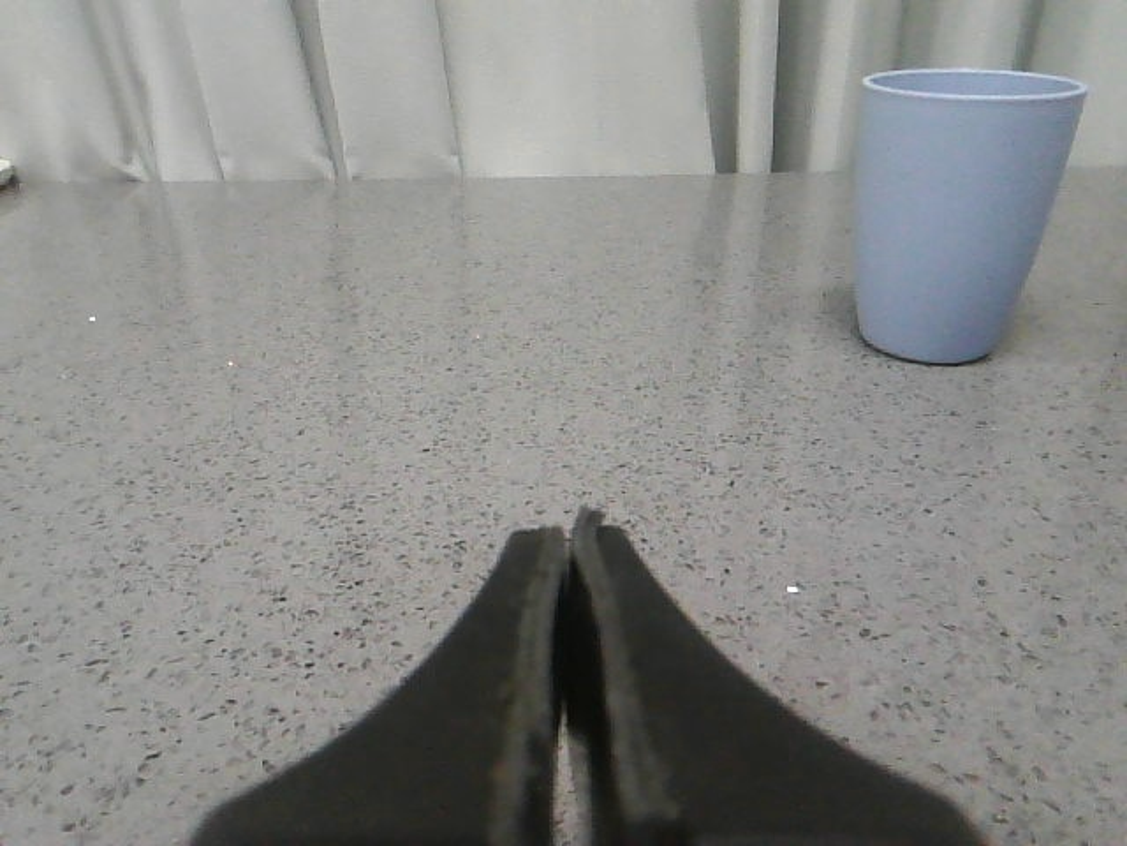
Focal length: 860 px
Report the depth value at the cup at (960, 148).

That's 30.3 cm.

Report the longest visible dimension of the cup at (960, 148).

Probably 12.0 cm.

